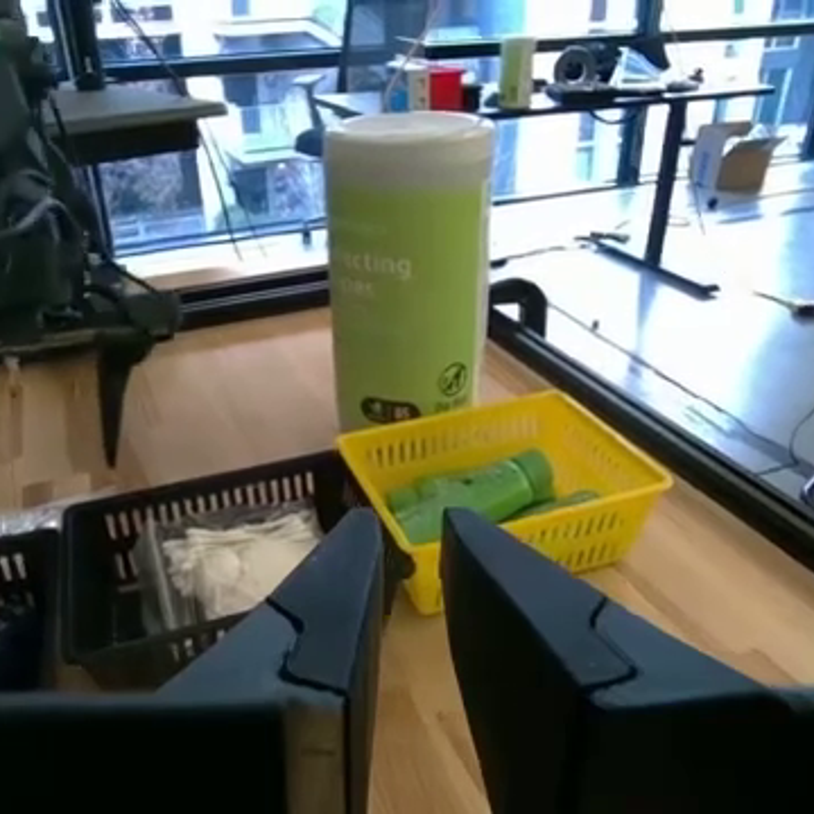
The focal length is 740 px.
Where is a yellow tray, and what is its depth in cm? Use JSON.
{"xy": [464, 439], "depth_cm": 45.4}
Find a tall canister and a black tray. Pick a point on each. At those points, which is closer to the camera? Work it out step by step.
Tall canister: at (410, 159), depth: about 41.5 cm
Black tray: at (127, 656), depth: about 30.2 cm
Depths: 30.2 < 41.5
Closer: black tray
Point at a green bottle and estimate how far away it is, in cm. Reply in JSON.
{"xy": [496, 489], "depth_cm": 39.5}
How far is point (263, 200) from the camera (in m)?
3.515
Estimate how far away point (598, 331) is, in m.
2.835
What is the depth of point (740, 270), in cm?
332.0
